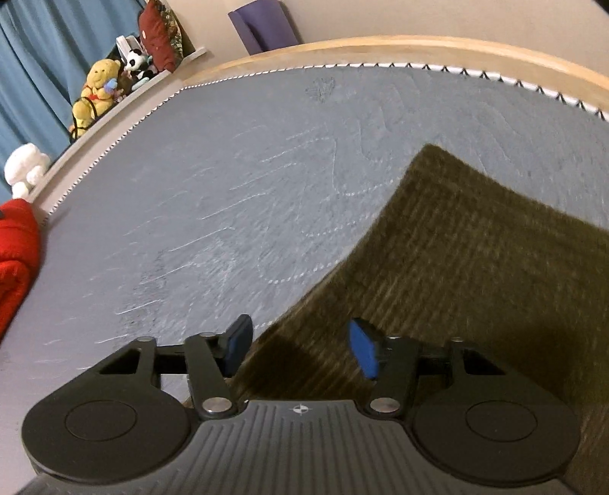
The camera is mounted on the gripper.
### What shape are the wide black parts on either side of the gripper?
Rounded, roughly disc-shaped

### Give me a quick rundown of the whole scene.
A black two-finger gripper is over a grey quilted mattress, with a dark olive ribbed cloth lying on the right side. Plush toys and a reddish cushion sit along the ledge at the upper left, and a puffy red item is at the left edge. A purple object leans against the beige wall at the back.

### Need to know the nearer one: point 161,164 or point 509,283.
point 509,283

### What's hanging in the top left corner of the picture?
A blue curtain

